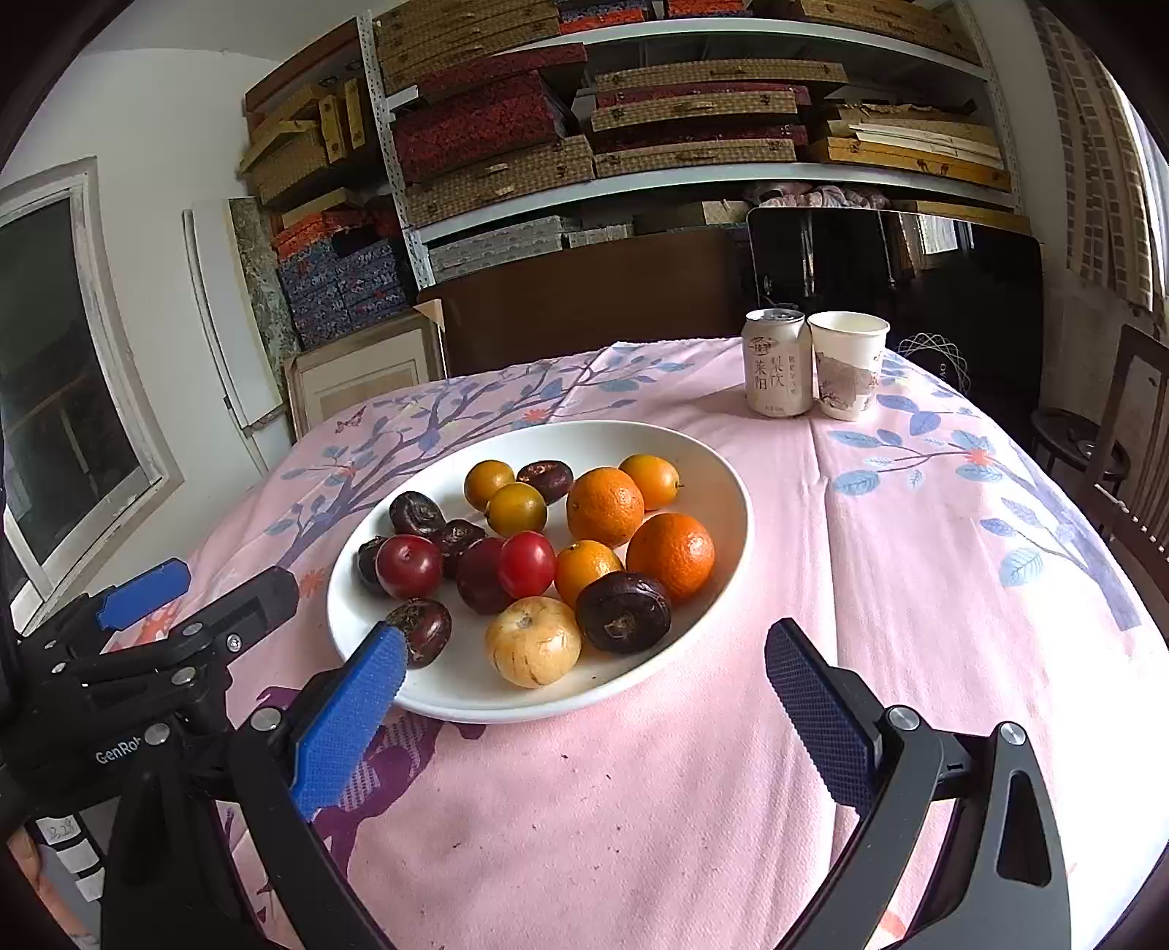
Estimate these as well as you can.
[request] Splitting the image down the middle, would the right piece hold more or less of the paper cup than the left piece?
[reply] more
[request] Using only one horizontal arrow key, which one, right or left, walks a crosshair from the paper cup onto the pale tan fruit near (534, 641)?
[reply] left
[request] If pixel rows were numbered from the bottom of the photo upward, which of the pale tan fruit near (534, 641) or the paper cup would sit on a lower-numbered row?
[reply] the pale tan fruit
